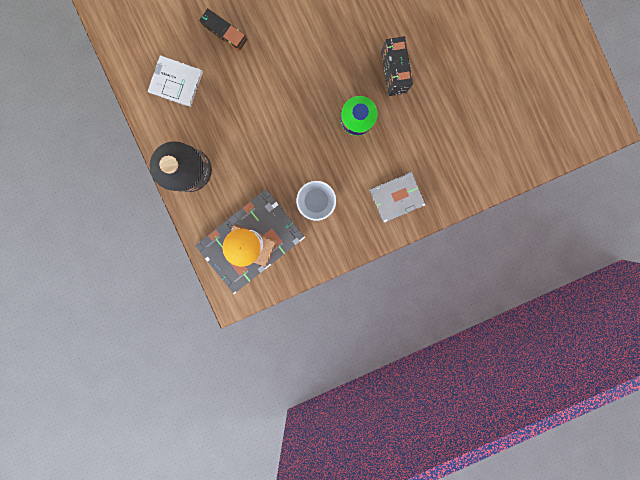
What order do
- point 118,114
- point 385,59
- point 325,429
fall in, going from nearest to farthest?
point 385,59, point 325,429, point 118,114

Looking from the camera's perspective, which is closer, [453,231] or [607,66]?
[607,66]

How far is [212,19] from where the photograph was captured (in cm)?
212.6

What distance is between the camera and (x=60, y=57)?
2820 millimetres

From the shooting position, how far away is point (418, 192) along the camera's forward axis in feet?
7.14

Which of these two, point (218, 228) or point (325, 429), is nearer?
point (218, 228)

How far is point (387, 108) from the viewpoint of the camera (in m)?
2.20

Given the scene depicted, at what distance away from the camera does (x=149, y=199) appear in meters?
2.83

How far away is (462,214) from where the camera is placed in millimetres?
2206

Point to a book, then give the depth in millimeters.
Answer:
(260, 221), 2179 millimeters

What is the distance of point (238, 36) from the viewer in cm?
212.7

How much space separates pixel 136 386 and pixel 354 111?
3.793 ft

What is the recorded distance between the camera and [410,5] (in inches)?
86.31

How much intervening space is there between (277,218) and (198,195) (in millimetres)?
167

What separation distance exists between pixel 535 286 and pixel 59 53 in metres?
1.35

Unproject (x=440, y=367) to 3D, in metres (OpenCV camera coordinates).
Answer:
(0.272, 0.287, 2.495)

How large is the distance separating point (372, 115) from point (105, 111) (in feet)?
3.29

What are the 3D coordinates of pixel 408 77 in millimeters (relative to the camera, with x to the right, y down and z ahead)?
(162, -298, 2030)
